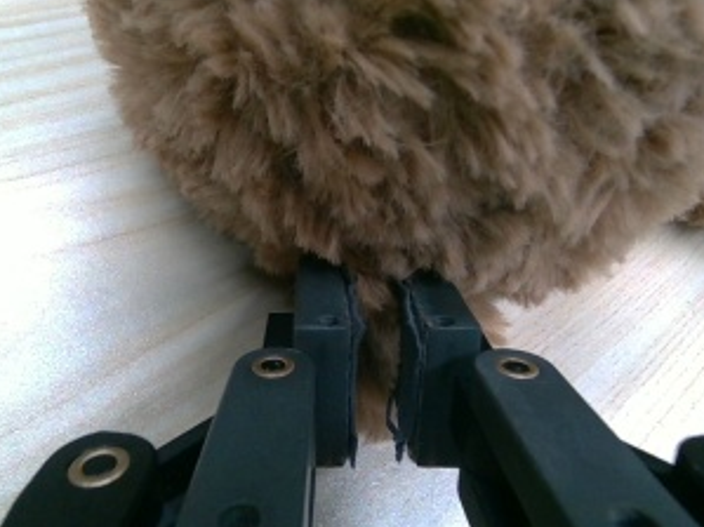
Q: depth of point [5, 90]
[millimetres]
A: 118
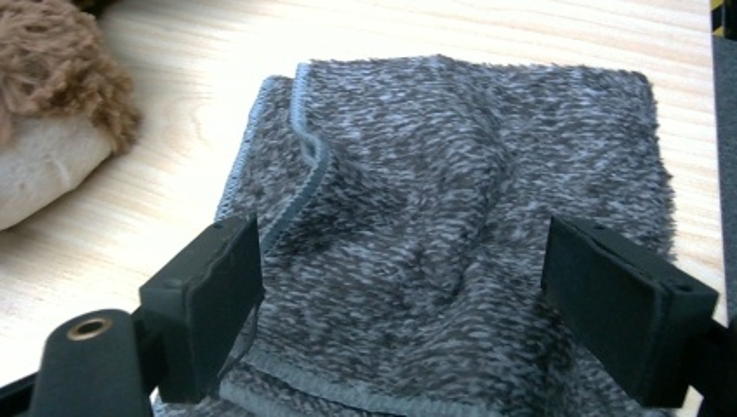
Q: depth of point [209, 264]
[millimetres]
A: 68
